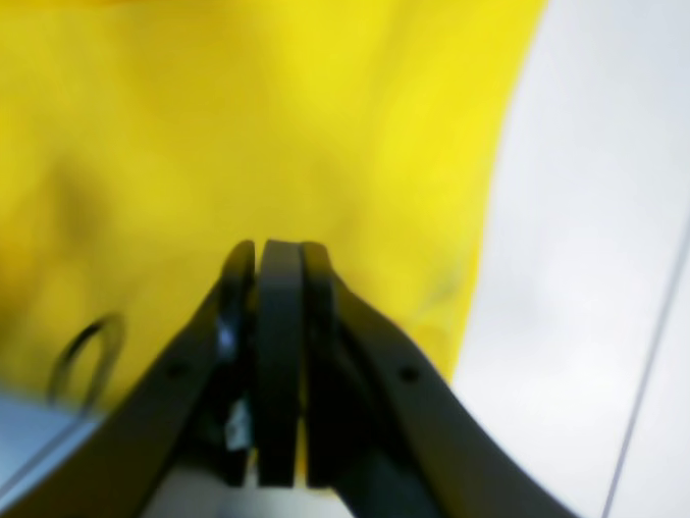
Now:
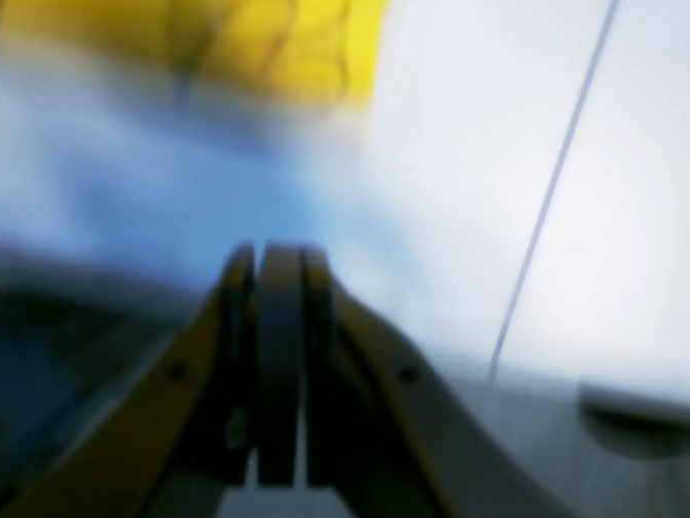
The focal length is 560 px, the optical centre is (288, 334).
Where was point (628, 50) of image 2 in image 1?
[637, 488]
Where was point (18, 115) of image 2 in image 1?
hidden
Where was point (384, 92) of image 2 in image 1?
hidden
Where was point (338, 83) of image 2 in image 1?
hidden
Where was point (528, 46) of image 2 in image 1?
[551, 479]
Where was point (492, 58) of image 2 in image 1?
hidden
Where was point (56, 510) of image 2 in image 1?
on the gripper
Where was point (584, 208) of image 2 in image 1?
out of view
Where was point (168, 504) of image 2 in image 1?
on the gripper
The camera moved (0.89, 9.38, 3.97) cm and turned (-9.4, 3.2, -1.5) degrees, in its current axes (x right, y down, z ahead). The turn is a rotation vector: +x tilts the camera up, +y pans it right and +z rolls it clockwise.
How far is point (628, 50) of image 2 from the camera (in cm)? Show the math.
In image 1: (637, 488)
Lens distortion: small
Without the rotation = (637, 488) rotated by (9.4, -3.2, 1.5) degrees = (582, 397)
Parallax in y = 397 − 50 = 347 px
Pixels from centre = 397 − 334 = 63 px
Depth = (focal length × move down − pixels from centre × move ahead) / parallax = (560 × 9.38 − 63 × 3.97) / 347 = (5252.8 − 250.11) / 347 = 5002.69 / 347 = 14.4 cm
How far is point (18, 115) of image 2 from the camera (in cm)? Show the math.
In image 1: hidden, so can't triangulate
Depth by eye ≈ 17.6 cm
